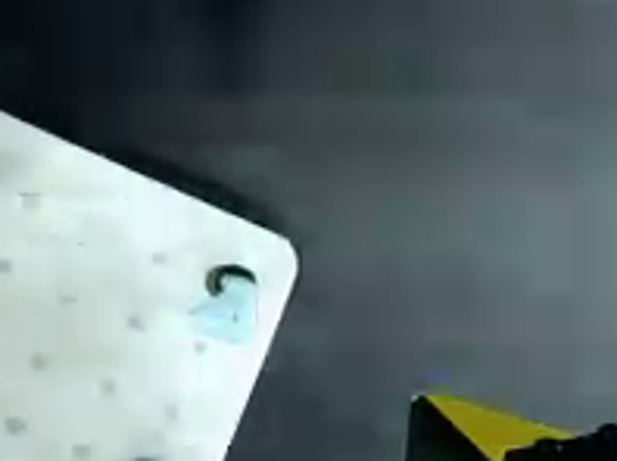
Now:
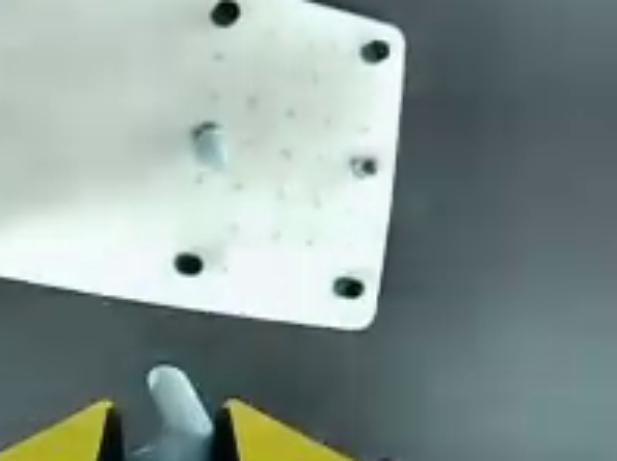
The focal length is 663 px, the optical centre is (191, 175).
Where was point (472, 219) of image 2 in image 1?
out of view
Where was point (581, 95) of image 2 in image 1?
[581, 375]
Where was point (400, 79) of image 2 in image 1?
[268, 333]
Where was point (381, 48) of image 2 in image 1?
[244, 277]
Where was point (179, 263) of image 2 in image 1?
out of view
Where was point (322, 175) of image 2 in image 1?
out of view
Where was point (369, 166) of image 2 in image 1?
out of view
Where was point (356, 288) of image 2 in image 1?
out of view
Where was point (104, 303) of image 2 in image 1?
out of view
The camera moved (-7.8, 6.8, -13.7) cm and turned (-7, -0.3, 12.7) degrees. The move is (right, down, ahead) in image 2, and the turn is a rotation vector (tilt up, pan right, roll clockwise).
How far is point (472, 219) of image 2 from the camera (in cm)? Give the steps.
In image 1: out of view, so can't triangulate
Estimated depth ≈ 33.9 cm
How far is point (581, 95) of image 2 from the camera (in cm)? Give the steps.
In image 1: (581, 375)
Lens distortion: too large to triangulate
Estimated depth ≈ 36.7 cm
